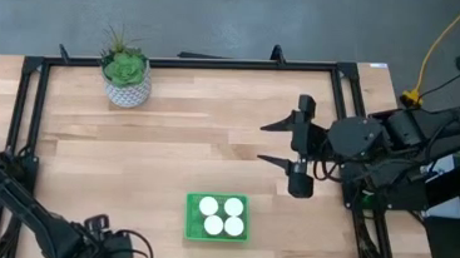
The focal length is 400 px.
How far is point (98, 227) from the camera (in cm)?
87.7
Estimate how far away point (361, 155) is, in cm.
62.4
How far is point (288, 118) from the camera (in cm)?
74.4
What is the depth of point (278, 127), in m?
0.763
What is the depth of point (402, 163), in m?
0.877
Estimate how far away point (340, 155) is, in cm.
68.3
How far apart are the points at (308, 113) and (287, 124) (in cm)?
4.3
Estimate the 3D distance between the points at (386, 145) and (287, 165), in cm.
16.4
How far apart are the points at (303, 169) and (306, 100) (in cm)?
12.5
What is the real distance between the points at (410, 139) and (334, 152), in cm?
11.6
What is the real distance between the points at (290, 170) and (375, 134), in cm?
16.9
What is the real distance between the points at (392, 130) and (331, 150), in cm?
10.0
